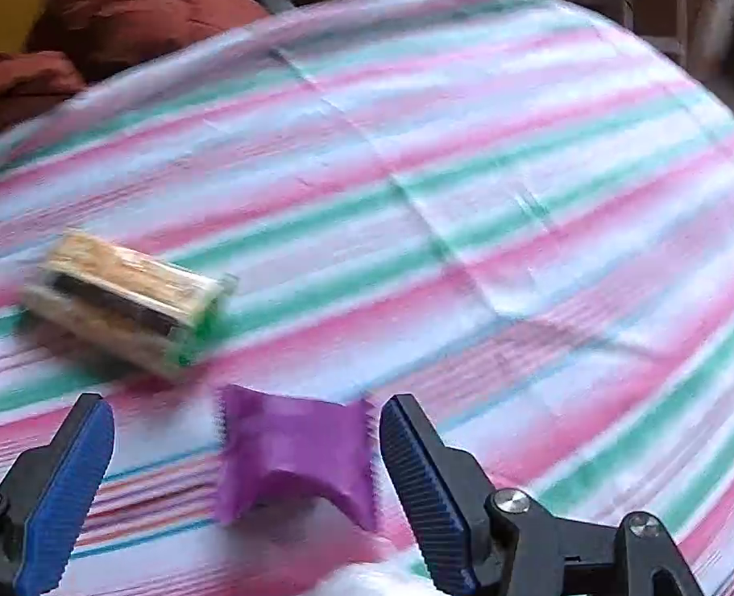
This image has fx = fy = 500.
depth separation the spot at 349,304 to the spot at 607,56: 173 mm.
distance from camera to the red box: Not in this picture.
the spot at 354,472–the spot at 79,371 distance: 134 mm.
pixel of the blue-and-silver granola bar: Not in view.
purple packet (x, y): 297,455
